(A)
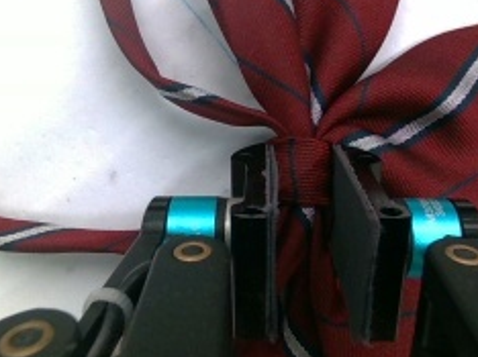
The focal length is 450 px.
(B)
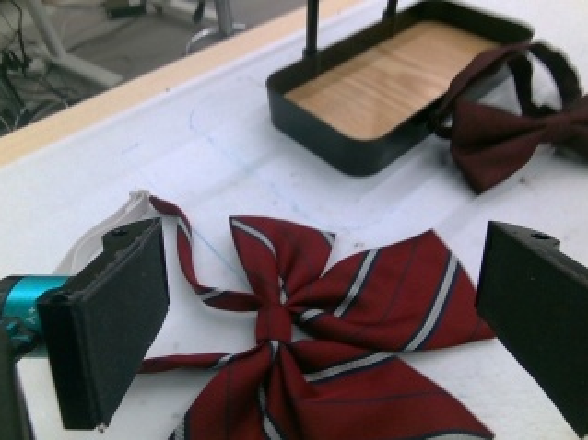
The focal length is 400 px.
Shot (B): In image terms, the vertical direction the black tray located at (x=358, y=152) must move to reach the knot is down.
